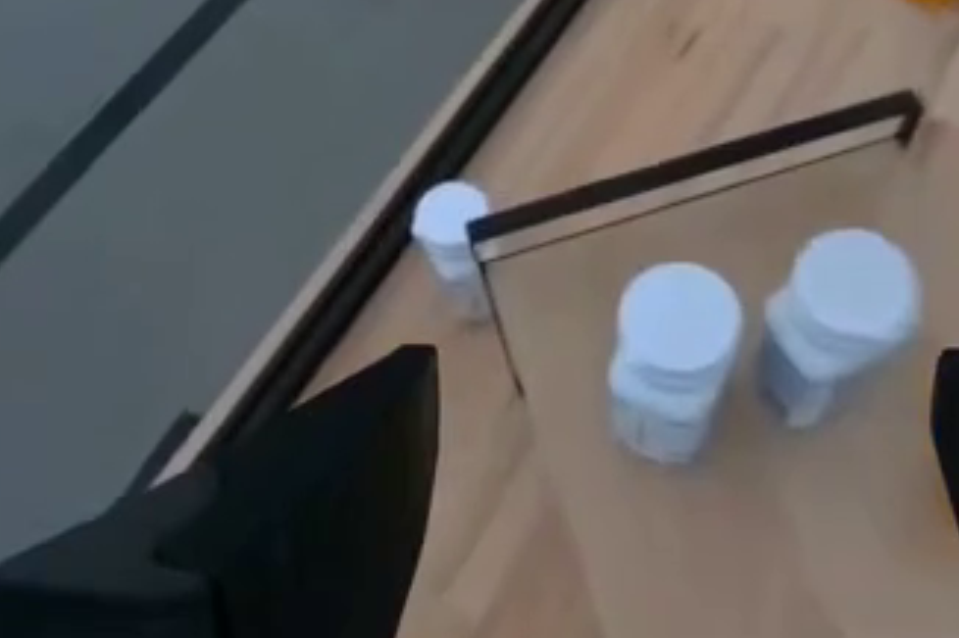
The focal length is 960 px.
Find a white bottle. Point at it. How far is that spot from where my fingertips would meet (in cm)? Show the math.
Where the fingertips would meet: at (707, 402), depth ≈ 11.0 cm
White bottle: at (842, 310), depth ≈ 29.5 cm
Ahead = object depth − fingertip depth = 29.5 − 11.0 = 18.5 cm
Right of the fingertips ≈ 5.9 cm
Down from the fingertips ≈ 0.4 cm
Straight-line distance = √(ahead² + right² + down²) = √(18.5² + 5.9² + 0.4²) = 19.4 cm
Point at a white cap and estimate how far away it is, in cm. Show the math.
Pixel: (681, 310)
Opposite edges: (619, 319), (742, 319)
Size in pixels = 742 − 619 = 123 px
Real size ≈ 3.9 cm
Distance from the camera = focal length × real size ÷ size in pixels = 960 × 3.9 ÷ 123 = 30.4 cm
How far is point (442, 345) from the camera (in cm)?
55.1
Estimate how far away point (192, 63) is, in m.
1.747
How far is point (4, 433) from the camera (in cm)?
140.5
